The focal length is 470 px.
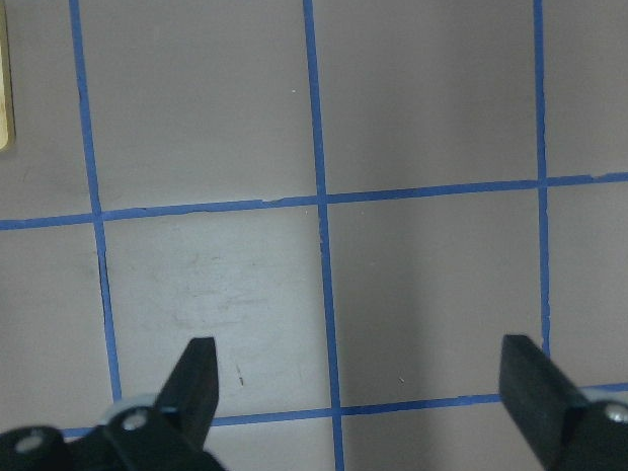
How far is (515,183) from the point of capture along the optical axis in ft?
1.657

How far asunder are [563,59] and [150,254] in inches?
19.10

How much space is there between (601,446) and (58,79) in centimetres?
55.1

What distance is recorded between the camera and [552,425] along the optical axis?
0.110m

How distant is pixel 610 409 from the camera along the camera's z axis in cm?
9.8

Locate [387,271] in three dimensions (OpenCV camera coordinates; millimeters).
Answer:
(80, 40, 515)

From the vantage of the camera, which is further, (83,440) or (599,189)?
(599,189)

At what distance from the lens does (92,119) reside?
1.626 feet

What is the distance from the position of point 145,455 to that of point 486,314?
1.604 feet

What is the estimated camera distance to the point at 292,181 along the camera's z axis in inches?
19.83

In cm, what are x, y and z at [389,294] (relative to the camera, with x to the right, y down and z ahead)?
(8.3, 6.4, 51.7)

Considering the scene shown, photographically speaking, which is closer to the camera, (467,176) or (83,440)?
(83,440)

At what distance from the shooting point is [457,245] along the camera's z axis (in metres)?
0.512

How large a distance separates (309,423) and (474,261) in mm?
257

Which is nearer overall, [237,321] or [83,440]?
[83,440]

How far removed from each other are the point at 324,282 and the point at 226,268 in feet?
0.351

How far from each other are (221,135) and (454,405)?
1.290 ft

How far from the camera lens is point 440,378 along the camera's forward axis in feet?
1.734

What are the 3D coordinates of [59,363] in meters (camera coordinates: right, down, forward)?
(-0.278, 0.140, 0.524)

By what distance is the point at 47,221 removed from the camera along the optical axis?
0.507 m

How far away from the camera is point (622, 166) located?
50.4 cm
